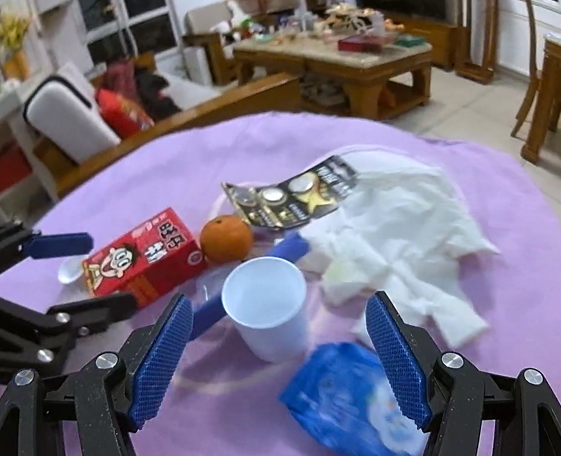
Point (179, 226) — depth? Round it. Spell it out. Eight inches.
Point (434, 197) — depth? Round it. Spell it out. Eight inches.
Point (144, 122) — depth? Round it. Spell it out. Thirty-nine inches.
